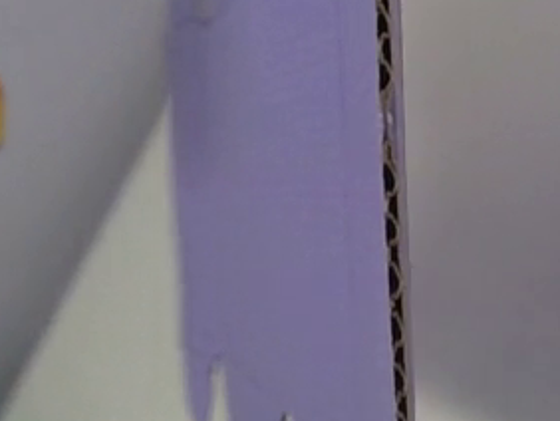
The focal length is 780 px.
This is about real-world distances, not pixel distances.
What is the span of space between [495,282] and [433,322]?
40 millimetres

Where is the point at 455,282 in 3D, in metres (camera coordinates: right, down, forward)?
(0.087, 0.036, 0.374)

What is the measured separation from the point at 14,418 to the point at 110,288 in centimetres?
16.6

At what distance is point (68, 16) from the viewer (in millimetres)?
758

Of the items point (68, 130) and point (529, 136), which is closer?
point (529, 136)

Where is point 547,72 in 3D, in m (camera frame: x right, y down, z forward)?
(0.137, -0.072, 0.386)

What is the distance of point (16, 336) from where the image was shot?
2.589ft

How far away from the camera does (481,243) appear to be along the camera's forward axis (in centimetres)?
37.2

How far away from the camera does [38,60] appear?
752 mm

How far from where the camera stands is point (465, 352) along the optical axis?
1.149 feet

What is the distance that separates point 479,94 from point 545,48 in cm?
4.5

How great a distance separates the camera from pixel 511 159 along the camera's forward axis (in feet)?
1.244

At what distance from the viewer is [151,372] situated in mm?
580

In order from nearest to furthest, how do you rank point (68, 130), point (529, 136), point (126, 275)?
point (529, 136), point (126, 275), point (68, 130)

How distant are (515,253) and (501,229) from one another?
18 mm

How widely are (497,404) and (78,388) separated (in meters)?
0.441

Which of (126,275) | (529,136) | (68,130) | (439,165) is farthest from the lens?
(68,130)

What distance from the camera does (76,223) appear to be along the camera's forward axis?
2.615 feet

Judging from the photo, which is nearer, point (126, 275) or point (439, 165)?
point (439, 165)

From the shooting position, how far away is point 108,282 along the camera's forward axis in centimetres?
71.8

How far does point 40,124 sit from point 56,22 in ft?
0.307

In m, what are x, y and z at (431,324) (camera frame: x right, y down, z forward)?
(0.075, 0.057, 0.377)

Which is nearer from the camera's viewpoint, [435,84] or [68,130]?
[435,84]
